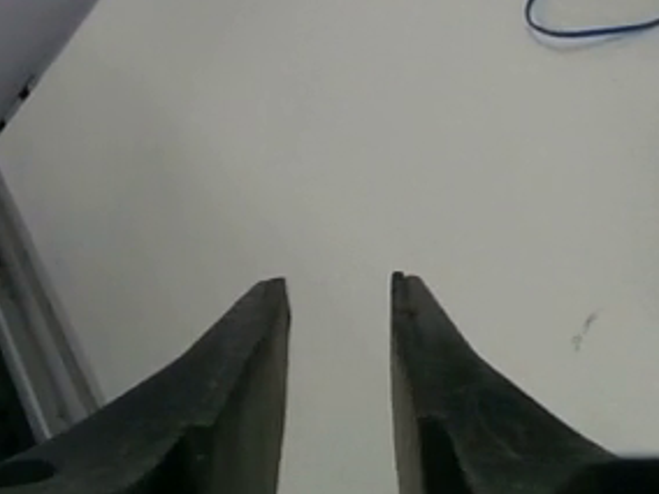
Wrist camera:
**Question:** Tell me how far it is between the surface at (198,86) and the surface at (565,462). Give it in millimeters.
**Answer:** 450 mm

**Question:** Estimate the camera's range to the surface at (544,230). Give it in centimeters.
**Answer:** 33.4 cm

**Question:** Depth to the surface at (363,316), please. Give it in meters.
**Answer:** 0.376 m

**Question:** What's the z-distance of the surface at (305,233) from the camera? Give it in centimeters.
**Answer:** 41.3 cm

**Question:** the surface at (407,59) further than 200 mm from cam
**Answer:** yes

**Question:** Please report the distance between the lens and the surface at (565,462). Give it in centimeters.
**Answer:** 7.7 cm

